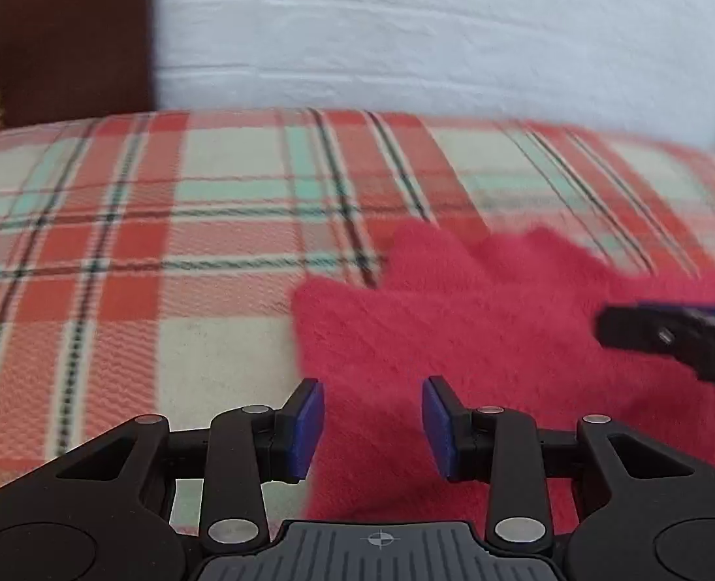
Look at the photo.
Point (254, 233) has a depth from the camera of 0.284 m.
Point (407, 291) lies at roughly 0.238 m from the camera.
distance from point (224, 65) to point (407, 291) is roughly 0.318 m
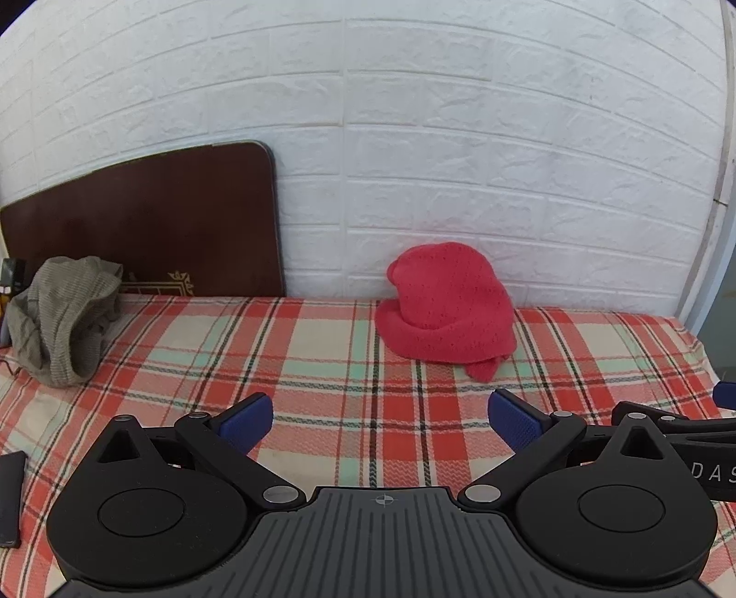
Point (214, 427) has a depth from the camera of 0.098 m.
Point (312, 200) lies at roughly 0.466 m from the camera.
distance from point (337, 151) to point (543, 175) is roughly 0.295 m
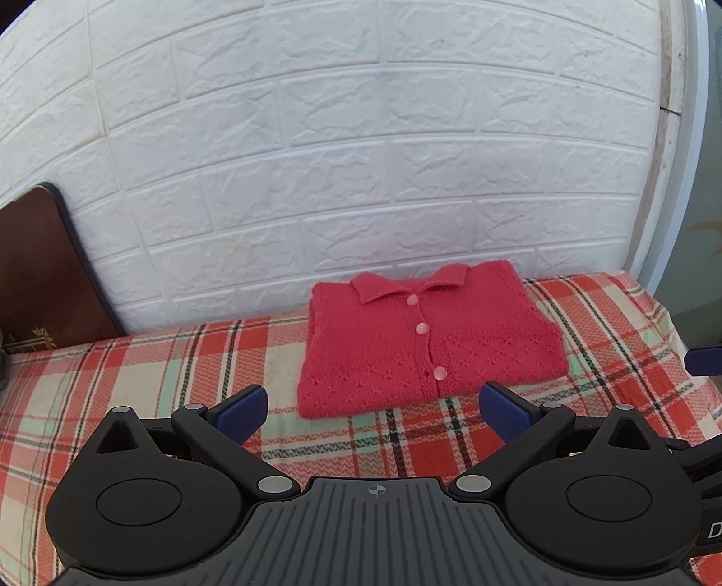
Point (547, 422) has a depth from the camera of 0.085 m.
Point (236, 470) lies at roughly 0.066 m from the camera.
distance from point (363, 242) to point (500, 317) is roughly 0.172 m
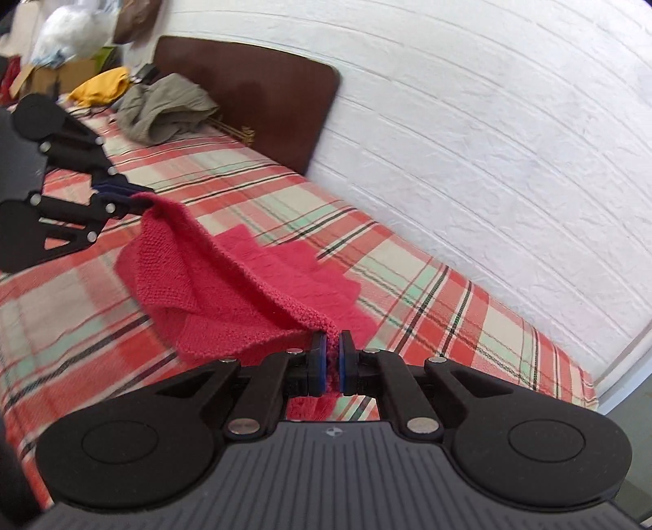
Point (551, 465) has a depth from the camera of 0.035 m.
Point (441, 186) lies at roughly 0.516 m from the camera.
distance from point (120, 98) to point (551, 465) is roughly 1.085 m
